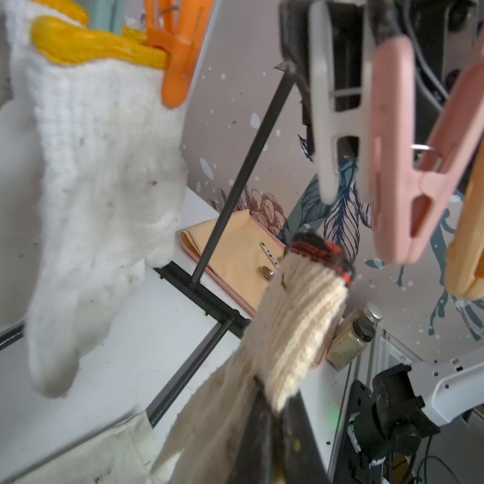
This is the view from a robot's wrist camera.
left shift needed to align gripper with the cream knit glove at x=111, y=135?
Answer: yes
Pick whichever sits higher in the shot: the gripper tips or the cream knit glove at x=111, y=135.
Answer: the cream knit glove at x=111, y=135
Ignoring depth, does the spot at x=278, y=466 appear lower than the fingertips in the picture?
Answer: yes
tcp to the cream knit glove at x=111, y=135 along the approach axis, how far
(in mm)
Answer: about 57 mm
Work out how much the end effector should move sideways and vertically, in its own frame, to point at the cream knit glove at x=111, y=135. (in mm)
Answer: 67 mm to the left / 72 mm up
